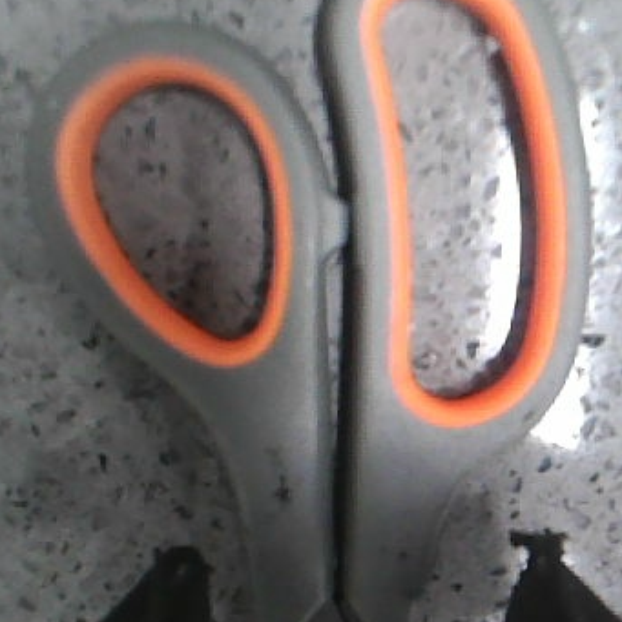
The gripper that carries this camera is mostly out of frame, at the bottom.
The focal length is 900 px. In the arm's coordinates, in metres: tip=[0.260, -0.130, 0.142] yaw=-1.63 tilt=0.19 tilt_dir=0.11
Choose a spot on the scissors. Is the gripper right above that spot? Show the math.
Scissors: at (287, 424)
Spot straight below the gripper: (362, 567)
Error right in the image ~ -0.011 m
Error up in the image ~ 0.021 m
Image right, in the arm's axes = (cos(yaw), sin(yaw)) = (cos(-1.63), sin(-1.63)) = (-0.059, -0.998)
Image up, in the arm's axes = (-sin(yaw), cos(yaw)) = (0.998, -0.059)
Move = error right * image right + error up * image up = -0.011 * (-0.059, -0.998) + 0.021 * (0.998, -0.059) = (0.022, 0.010) m
Goal = tip + move = (0.260, -0.130) + (0.022, 0.010) = (0.282, -0.120) m
Distance to move = sqrt(0.022**2 + 0.010**2) = 0.024 m
Lined up (within 0.02 m)? 0.024 >= 0.02, so no
